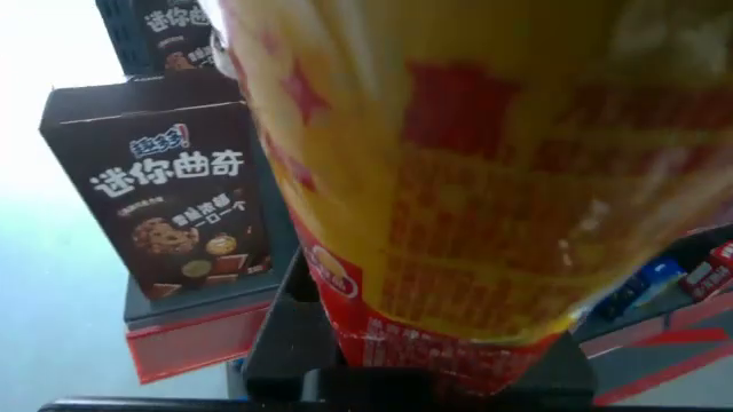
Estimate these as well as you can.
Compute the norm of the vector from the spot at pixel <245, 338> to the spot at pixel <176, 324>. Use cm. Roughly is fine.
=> 5 cm
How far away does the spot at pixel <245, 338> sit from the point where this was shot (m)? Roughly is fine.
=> 0.27 m
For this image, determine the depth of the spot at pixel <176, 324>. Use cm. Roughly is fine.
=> 26 cm
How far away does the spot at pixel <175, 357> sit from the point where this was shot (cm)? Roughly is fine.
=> 26 cm
